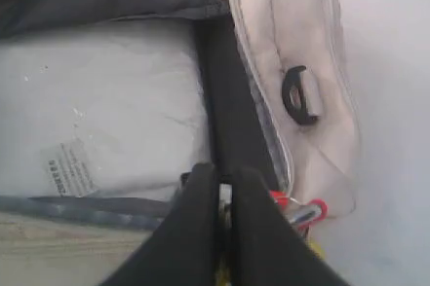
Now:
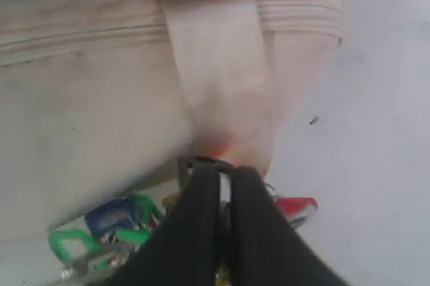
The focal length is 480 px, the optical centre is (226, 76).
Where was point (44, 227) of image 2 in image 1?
out of view
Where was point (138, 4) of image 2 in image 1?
hidden
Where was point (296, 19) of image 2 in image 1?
hidden
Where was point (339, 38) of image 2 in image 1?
hidden
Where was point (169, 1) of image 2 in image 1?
hidden
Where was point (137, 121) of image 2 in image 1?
out of view
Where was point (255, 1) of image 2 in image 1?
hidden
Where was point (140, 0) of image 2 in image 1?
hidden
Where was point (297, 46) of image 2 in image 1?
hidden
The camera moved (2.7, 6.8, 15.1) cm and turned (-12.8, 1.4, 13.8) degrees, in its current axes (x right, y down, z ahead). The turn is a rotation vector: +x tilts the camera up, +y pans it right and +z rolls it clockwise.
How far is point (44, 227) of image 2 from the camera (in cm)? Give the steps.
Same point in image 1: out of view, so can't triangulate
Depth ~ 22.5 cm
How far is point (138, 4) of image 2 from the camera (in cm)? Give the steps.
Same point in image 1: hidden, so can't triangulate
Depth ~ 19.8 cm
